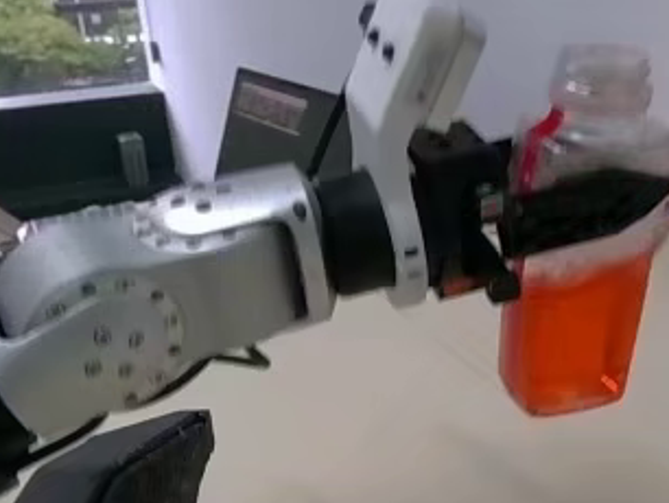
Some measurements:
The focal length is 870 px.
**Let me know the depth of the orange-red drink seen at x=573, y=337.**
38.4 cm.

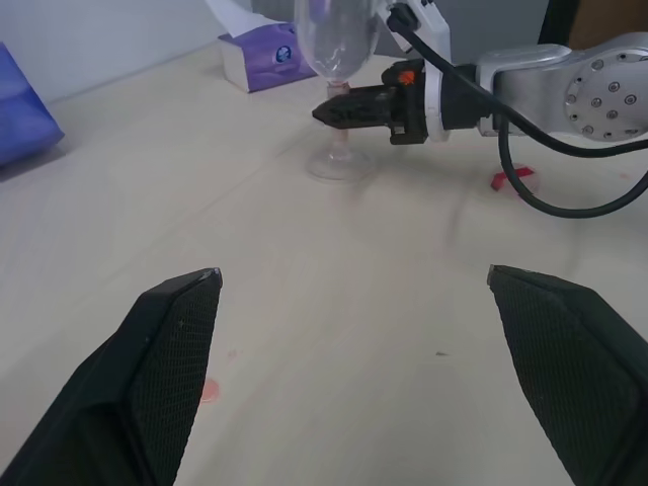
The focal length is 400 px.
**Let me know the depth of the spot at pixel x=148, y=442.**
6.3 cm.

